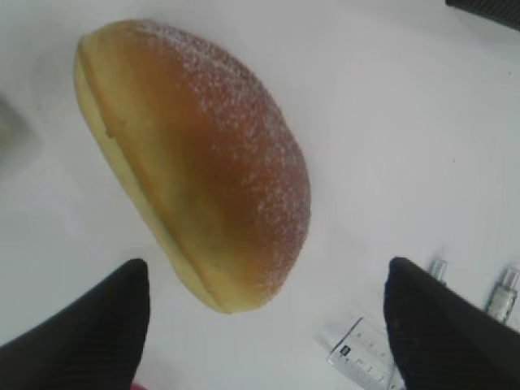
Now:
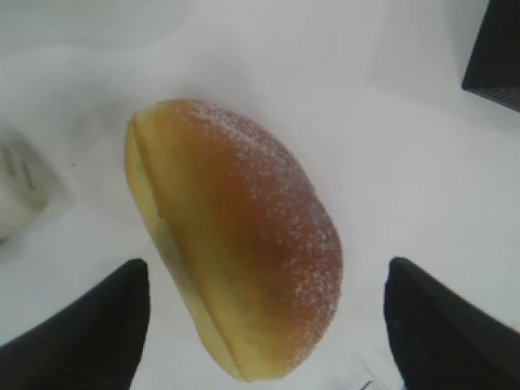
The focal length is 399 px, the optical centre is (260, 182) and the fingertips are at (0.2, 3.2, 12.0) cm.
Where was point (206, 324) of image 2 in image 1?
[174, 252]
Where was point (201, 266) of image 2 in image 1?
[157, 188]
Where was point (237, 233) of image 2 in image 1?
[189, 148]
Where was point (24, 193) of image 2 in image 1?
out of view
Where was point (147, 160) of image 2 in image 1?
[92, 79]
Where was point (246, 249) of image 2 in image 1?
[200, 165]
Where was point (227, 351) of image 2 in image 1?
[197, 277]
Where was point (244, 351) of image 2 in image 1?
[214, 277]
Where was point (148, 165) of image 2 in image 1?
[93, 83]
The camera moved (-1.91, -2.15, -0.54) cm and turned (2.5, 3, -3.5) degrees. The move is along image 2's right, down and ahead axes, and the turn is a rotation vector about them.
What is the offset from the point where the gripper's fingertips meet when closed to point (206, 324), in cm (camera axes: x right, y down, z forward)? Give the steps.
Match in image 1: (174, 252)
Lens distortion: small
Without the rotation = (174, 252) rotated by (-2.5, -3, 3.5) degrees = (146, 265)
Disparity in x = 146 − 206 = -60 px
Pixels from centre = 146 − 260 = -114 px
Depth = (focal length × move right − pixels from centre × move ahead) / disparity = (399 × (-1.91) − (-114) × (-0.54)) / (-60) = (-762.09 − 61.56) / (-60) = -823.65 / (-60) = 13.7 cm
Right of the camera = (x − centre x) × depth / focal length = (206 − 260) × 13.7 / 399 = -1.9 cm
Down from the camera = (y − centre y) × depth / focal length = (324 − 182) × 13.7 / 399 = 4.9 cm
Offset = (right, down, depth) − fingertips = (-1.9, 4.9, 13.7) − (0.2, 3.2, 12.0) = (-2.1, 1.7, 1.7) cm
Between the fingers? no
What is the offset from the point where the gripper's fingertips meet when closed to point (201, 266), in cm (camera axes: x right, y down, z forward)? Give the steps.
Match in image 1: (157, 188)
Lens distortion: small
Without the rotation = (157, 188) rotated by (-2.5, -3, 3.5) degrees = (134, 199)
Disparity in x = 134 − 201 = -67 px
Pixels from centre = 134 − 260 = -126 px
Depth = (focal length × move right − pixels from centre × move ahead) / disparity = (399 × (-1.91) − (-126) × (-0.54)) / (-67) = (-762.09 − 68.04) / (-67) = -830.13 / (-67) = 12.4 cm
Right of the camera = (x − centre x) × depth / focal length = (201 − 260) × 12.4 / 399 = -1.8 cm
Down from the camera = (y − centre y) × depth / focal length = (266 − 182) × 12.4 / 399 = 2.6 cm
Offset = (right, down, depth) − fingertips = (-1.8, 2.6, 12.4) − (0.2, 3.2, 12.0) = (-2.0, -0.6, 0.4) cm
Between the fingers? maybe
